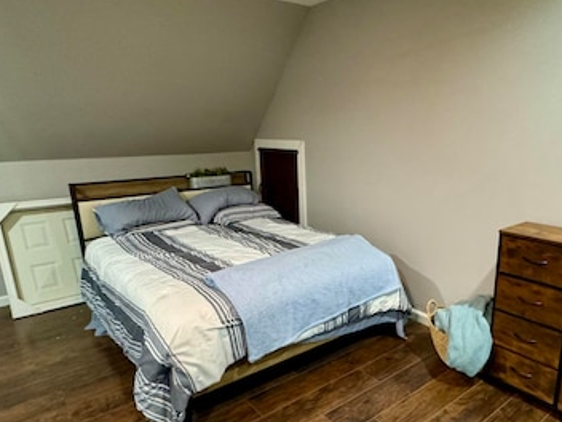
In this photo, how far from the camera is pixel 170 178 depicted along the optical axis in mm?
4331

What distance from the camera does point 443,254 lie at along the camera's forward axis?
8.94 ft

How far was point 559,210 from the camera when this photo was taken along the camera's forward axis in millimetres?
2042

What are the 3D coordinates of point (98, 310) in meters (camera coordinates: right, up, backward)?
(-1.19, -0.69, -3.03)

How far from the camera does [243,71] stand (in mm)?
3862

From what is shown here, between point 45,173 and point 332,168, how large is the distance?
93.5 inches

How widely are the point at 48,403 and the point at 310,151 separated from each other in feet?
8.69

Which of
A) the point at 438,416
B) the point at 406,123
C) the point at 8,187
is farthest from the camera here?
the point at 8,187

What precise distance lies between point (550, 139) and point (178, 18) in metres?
2.54

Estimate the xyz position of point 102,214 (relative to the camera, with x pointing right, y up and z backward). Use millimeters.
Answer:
(-1368, -57, -3651)

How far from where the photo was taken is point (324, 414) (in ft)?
6.80

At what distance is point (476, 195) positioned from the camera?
8.06 feet

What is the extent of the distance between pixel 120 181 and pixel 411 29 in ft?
9.16

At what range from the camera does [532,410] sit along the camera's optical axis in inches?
75.9

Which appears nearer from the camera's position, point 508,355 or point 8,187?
point 508,355

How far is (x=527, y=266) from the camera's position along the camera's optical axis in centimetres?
191

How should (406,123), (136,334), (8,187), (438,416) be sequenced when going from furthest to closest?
(8,187)
(406,123)
(136,334)
(438,416)

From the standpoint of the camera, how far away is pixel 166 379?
2050 mm

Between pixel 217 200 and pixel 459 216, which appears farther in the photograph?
pixel 217 200

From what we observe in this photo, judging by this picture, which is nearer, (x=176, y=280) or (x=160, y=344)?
(x=160, y=344)

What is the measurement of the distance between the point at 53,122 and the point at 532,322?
3.58 m

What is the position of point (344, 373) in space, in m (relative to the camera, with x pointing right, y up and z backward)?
(0.39, -0.97, -2.42)

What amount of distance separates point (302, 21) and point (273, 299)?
2.52 metres
